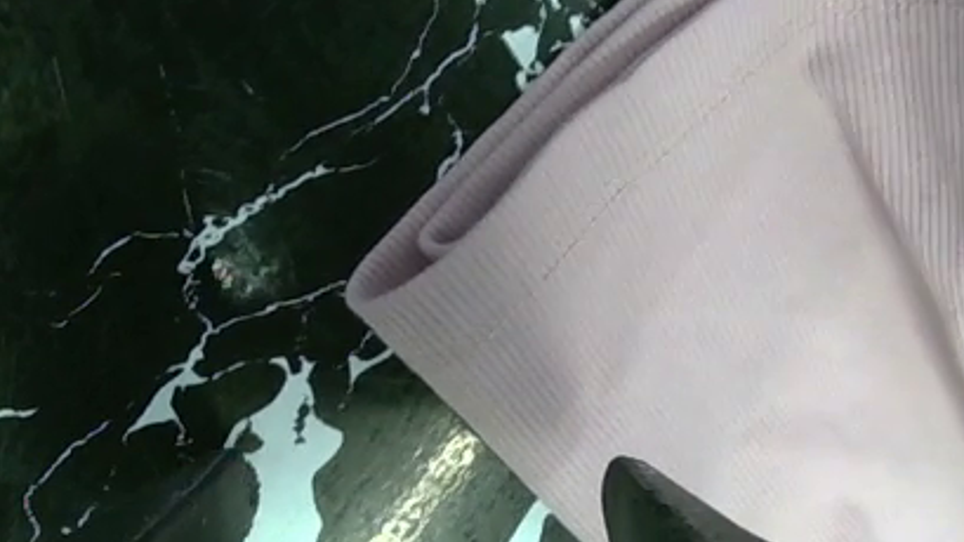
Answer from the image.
camera to the ribbed pink cloth @ (x=819, y=241) distance pls
approx. 0.183 metres
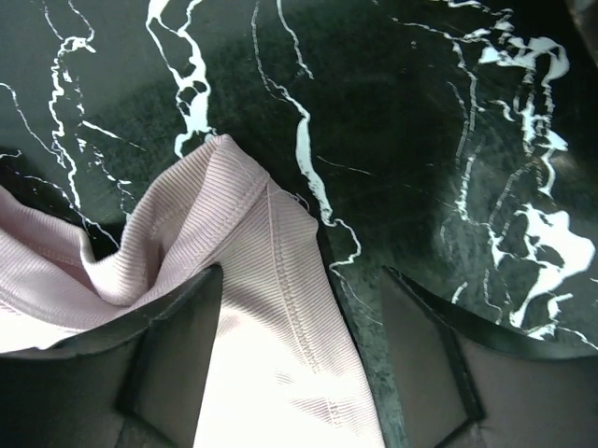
camera to the ribbed pink cloth @ (x=287, y=385) distance pls
approx. 0.186 metres
